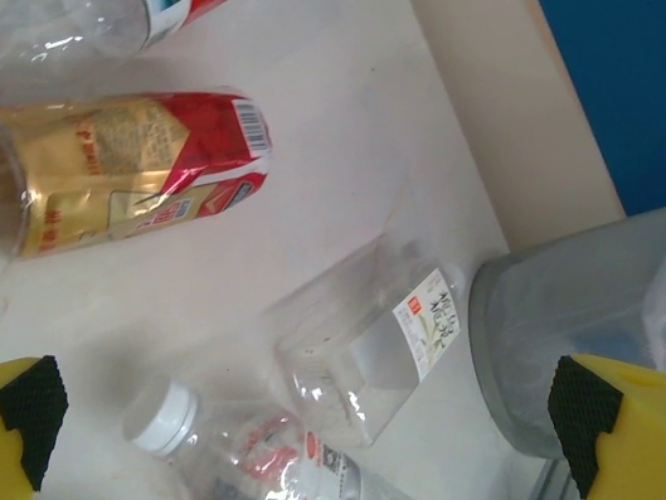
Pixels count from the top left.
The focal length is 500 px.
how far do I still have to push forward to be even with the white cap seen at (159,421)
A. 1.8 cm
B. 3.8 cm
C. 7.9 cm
C

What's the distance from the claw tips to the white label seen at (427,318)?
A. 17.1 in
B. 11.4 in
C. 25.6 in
B

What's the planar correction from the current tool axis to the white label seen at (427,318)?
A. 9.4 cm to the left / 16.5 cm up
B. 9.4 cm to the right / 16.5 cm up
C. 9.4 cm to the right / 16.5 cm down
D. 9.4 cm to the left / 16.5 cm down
C

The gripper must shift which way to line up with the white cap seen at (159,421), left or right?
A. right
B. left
B

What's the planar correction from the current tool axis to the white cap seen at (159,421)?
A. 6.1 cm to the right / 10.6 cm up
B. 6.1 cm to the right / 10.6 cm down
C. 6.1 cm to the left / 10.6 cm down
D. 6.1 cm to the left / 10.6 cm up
C

